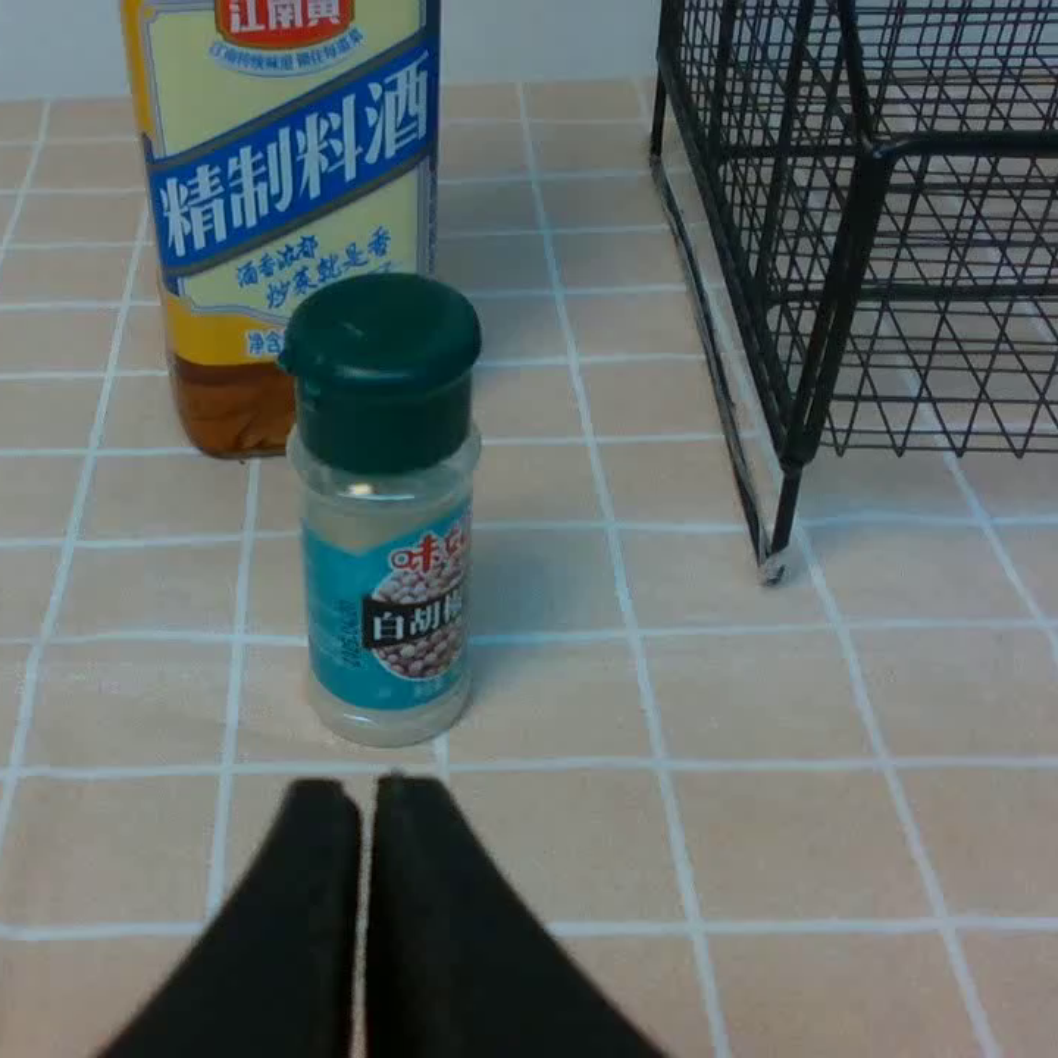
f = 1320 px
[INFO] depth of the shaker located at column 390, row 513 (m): 0.253
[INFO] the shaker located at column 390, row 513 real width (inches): 1.3
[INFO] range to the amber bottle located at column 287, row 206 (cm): 33.1
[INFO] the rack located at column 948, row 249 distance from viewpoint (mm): 451
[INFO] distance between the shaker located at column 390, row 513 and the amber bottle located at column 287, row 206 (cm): 11.3
